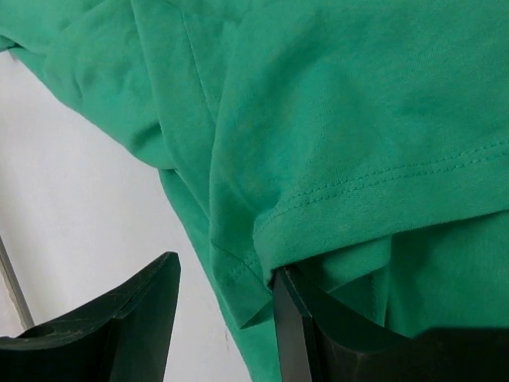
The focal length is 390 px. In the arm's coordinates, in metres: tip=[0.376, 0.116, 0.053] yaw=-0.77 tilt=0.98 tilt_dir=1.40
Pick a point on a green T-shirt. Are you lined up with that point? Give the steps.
Green T-shirt: at (343, 128)
Spot straight below the gripper: (241, 257)
Offset right in the image ≈ 0.037 m
Offset up in the image ≈ 0.050 m
Image right, in the arm's axes = (cos(yaw), sin(yaw)) = (cos(-0.77), sin(-0.77)) = (0.718, -0.696)
Image up, in the arm's axes = (-sin(yaw), cos(yaw)) = (0.696, 0.718)
Move = offset right × image right + offset up × image up = 0.037 × (0.718, -0.696) + 0.050 × (0.696, 0.718) = (0.061, 0.010) m
Goal = tip + move = (0.376, 0.116) + (0.061, 0.010) = (0.437, 0.126) m
Distance to move = √(0.061² + 0.010²) = 0.062 m
Lined up (within 0.02 m)? 0.062 ≥ 0.02, so no
